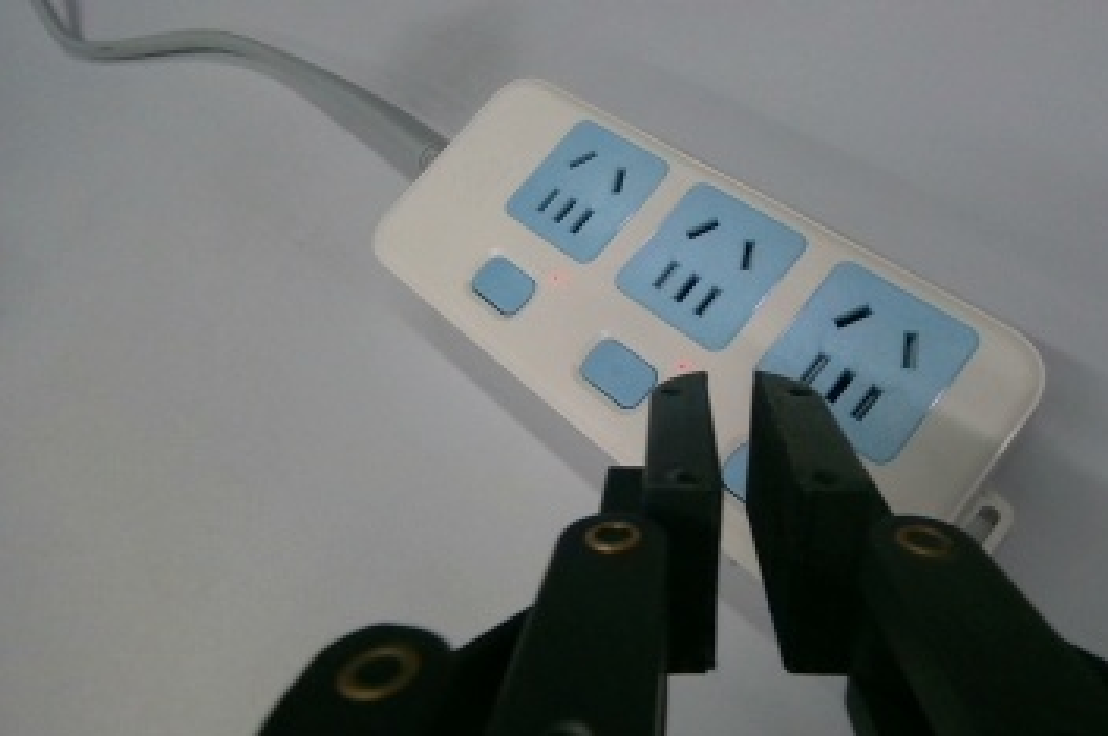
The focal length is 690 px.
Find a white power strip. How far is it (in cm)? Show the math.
Position in the image: (621, 272)
Edge pixels: (406, 195), (1009, 517)
Size in pixels = sqrt((1009 - 406)^2 + (517 - 195)^2) = 684 px
Actual size ≈ 17.3 cm
Distance from the camera = focal length * actual size / size in pixels = 690 * 17.3 / 684 = 17.5 cm
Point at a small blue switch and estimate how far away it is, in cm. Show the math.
Position in the image: (618, 369)
Edge pixels: (602, 393), (635, 354)
Size in pixels = sqrt((635 - 602)^2 + (393 - 354)^2) = 51 px
Actual size ≈ 1.1 cm
Distance from the camera = focal length * actual size / size in pixels = 690 * 1.1 / 51 = 14.9 cm
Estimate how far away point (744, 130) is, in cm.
20.5
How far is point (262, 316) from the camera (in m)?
0.233
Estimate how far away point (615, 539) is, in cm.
6.4
